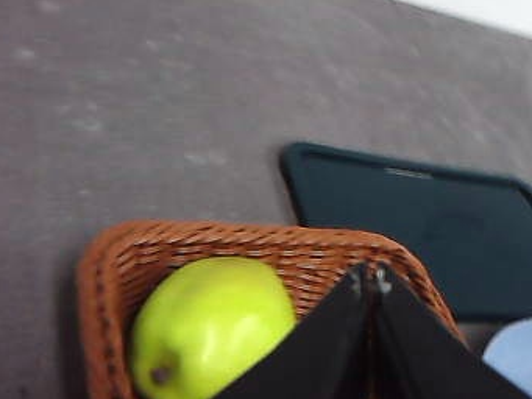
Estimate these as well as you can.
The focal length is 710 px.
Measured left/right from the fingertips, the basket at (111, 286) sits 4.4 inches left.
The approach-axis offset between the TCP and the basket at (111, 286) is 6.0 inches.
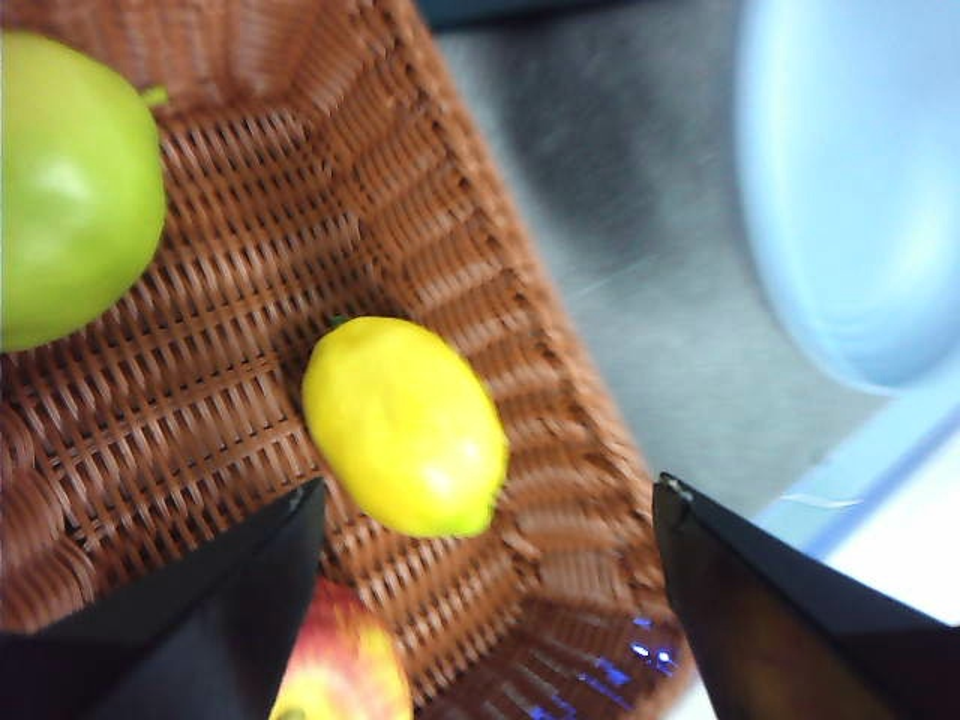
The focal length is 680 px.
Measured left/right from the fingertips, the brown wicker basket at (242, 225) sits 3.5 inches left.
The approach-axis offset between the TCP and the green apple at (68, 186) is 2.2 inches.
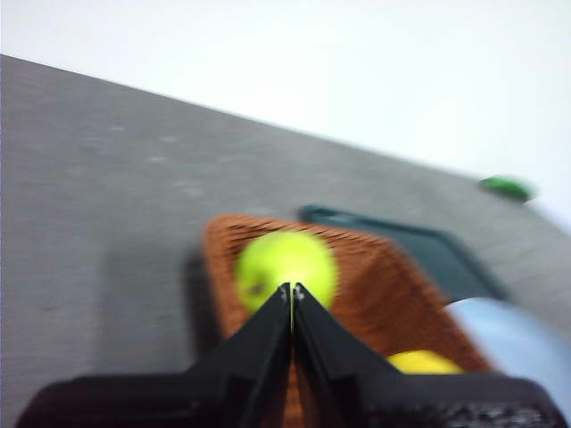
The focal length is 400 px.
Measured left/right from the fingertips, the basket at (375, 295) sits 3.0 inches right.
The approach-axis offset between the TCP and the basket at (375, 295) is 8.2 inches.
